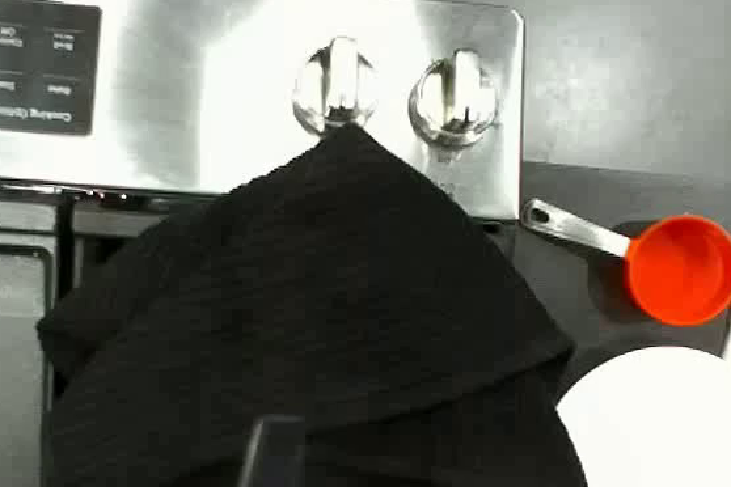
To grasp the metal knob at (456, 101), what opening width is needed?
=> 5.1 centimeters.
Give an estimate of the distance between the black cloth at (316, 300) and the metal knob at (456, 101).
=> 14.5 centimeters.
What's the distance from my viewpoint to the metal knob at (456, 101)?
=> 54.9 centimeters.
